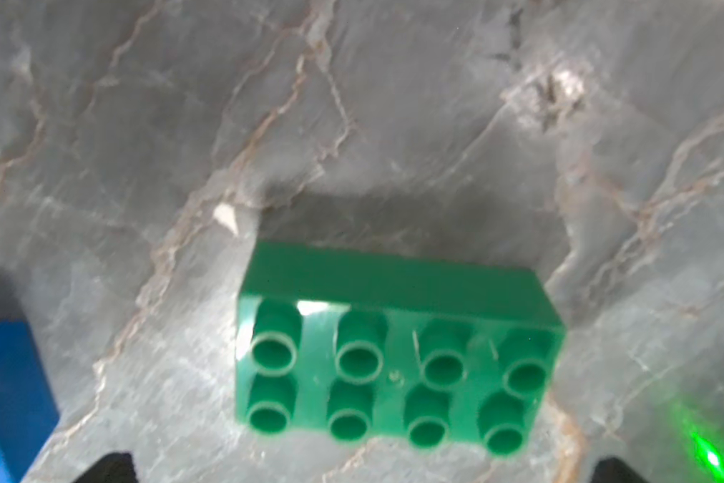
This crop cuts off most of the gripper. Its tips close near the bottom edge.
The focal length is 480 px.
Operator: To line the tool tip up with the green two-by-four brick, do you move up or down in the image?
Robot: Up.
